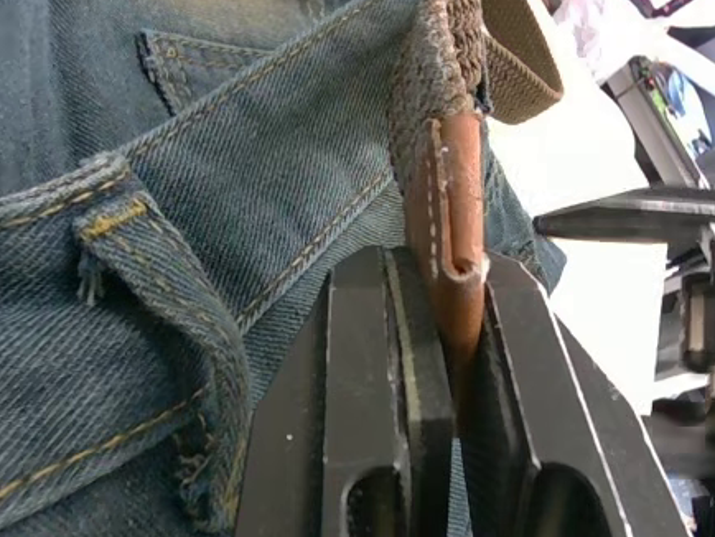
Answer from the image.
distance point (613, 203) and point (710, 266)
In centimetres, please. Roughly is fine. Straight-line distance, point (613, 203) to point (710, 266): 4cm.
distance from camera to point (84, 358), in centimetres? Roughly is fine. The z-distance from the camera to point (84, 358) is 10cm.
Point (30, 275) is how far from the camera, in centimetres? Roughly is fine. Measured from the camera, point (30, 275) is 10cm away.
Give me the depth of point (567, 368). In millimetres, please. The depth of point (567, 368) is 67mm.
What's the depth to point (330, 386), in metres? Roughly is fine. Looking through the camera, point (330, 386) is about 0.06m away.
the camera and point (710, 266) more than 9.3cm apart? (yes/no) Yes
